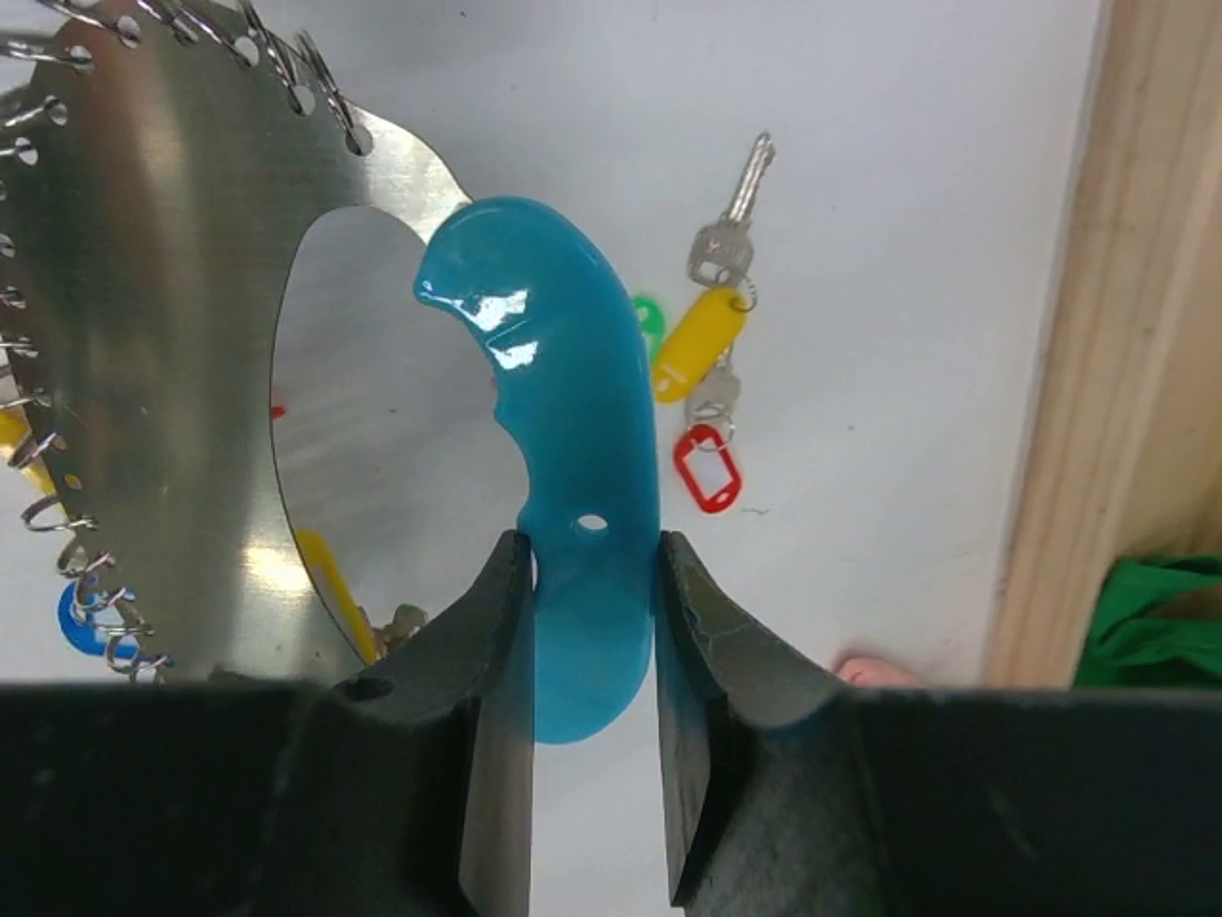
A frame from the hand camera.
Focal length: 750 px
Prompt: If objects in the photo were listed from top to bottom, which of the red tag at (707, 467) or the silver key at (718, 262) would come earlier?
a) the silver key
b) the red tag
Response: a

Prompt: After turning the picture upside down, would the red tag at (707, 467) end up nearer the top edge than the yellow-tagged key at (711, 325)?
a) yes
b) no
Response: a

